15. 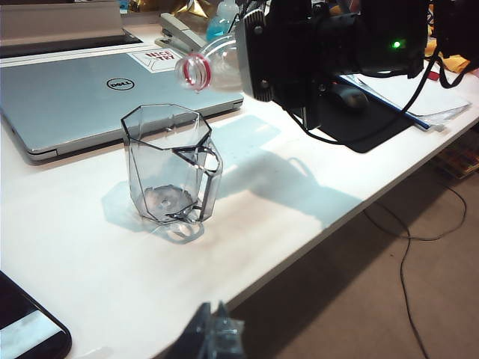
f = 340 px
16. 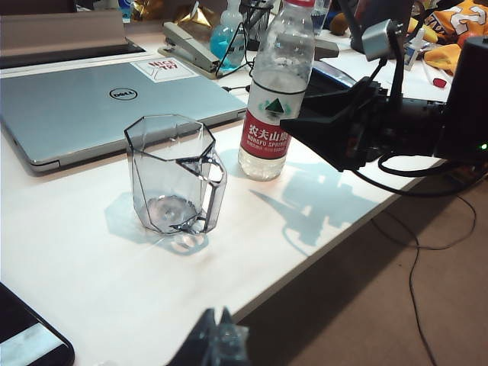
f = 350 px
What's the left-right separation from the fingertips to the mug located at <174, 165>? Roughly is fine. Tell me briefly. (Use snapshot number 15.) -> About 6 centimetres left, I think.
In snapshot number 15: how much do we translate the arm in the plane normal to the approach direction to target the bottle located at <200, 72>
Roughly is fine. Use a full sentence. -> Move 4 centimetres left and 1 centimetre up to align with the bottle located at <200, 72>.
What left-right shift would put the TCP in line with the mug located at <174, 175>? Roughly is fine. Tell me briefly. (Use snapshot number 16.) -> My estimate is 6 centimetres left.
